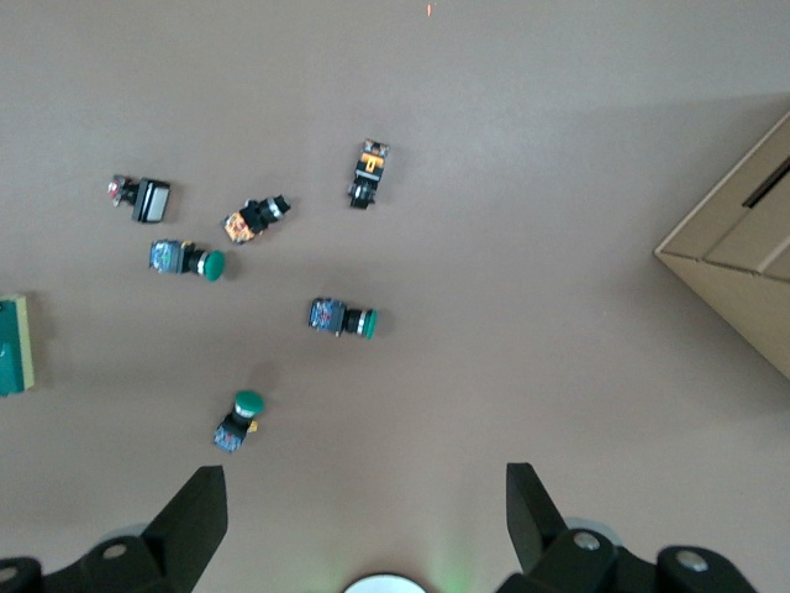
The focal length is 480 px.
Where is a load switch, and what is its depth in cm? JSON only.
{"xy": [12, 346], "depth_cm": 58.5}
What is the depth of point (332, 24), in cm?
52.8
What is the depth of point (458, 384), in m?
0.622
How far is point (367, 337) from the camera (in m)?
0.607
